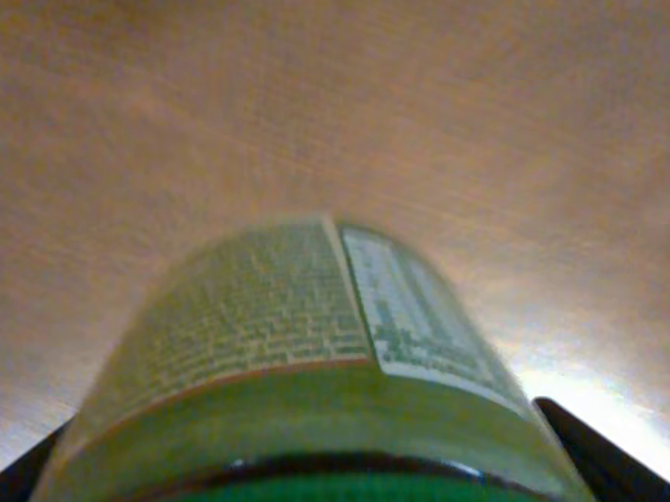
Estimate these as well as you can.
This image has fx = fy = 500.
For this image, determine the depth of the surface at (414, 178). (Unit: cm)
approx. 19.4 centimetres
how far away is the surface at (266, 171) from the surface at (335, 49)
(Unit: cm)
approx. 5.1 centimetres
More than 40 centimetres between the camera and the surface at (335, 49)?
nope
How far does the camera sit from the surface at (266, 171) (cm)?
approx. 19.1 centimetres
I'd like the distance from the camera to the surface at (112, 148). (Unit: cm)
approx. 18.8 centimetres
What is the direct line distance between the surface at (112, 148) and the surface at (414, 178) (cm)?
approx. 11.4 centimetres
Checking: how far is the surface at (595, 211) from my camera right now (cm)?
approx. 19.9 centimetres
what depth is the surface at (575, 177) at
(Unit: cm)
approx. 19.6 centimetres
